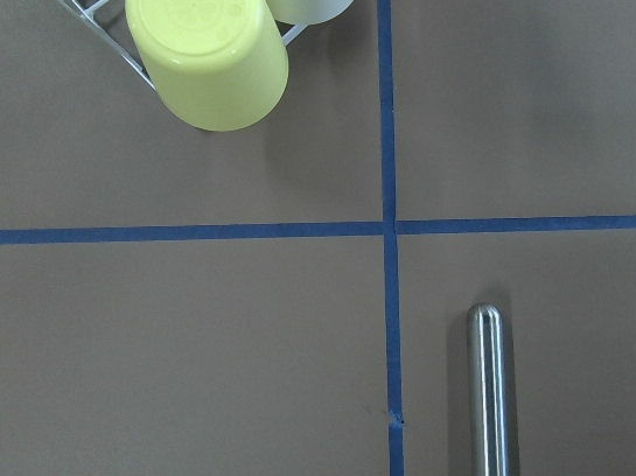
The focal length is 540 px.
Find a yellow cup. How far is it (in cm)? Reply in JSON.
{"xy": [208, 41], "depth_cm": 22.8}
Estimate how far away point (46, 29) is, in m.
0.379
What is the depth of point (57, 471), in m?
0.368
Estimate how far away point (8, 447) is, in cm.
36.7
